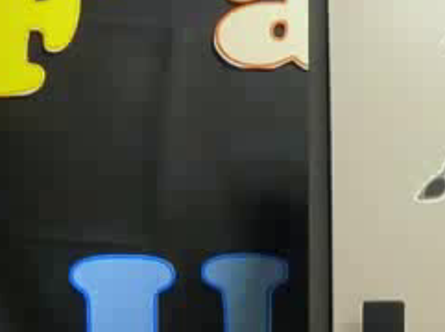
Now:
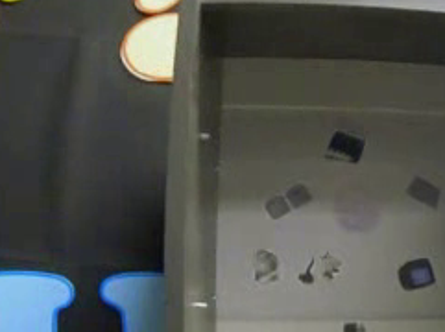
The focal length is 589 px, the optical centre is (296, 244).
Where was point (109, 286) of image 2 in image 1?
[210, 268]
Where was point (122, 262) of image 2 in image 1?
[223, 245]
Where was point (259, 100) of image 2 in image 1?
hidden
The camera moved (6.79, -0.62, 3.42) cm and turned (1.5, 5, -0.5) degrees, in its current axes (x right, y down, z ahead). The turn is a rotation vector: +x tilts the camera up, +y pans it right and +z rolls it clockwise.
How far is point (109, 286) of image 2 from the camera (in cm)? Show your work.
Match in image 1: (210, 268)
Lens distortion: too large to triangulate
Estimated depth ≈ 81.8 cm
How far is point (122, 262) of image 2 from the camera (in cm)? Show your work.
Match in image 1: (223, 245)
Lens distortion: too large to triangulate
Estimated depth ≈ 82.5 cm
